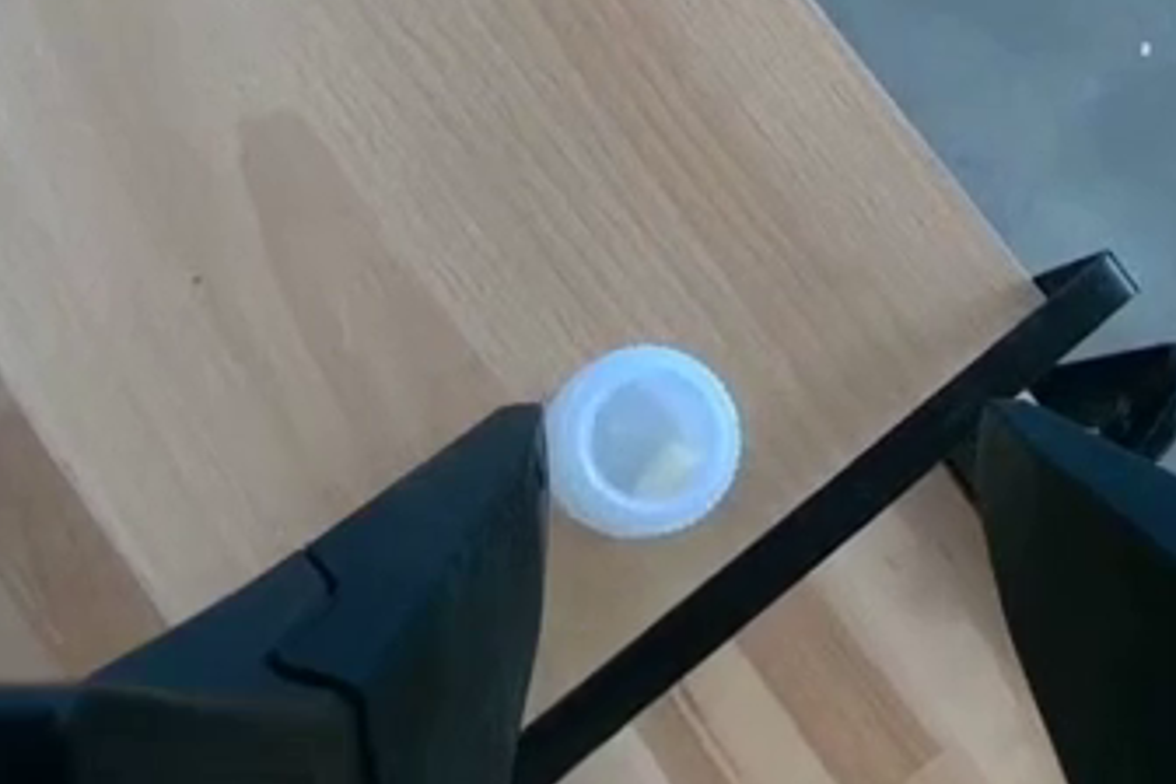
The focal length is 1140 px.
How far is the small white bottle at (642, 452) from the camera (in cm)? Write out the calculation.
Physical size ≈ 3.2 cm
Edge pixels: (642, 348), (642, 537)
Size in the image = 537 − 348 = 189 px
Depth = focal length × physical size / size in the image = 1140 × 3.2 / 189 = 19.3 cm
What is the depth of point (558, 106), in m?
0.263
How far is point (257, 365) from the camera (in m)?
0.238
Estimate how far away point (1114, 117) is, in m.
1.434
